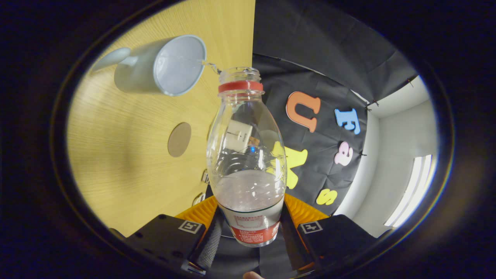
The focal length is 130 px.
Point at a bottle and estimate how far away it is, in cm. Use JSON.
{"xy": [246, 155], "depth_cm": 8.2}
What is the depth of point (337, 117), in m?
0.973
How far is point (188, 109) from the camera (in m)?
0.307
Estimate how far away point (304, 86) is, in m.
0.905
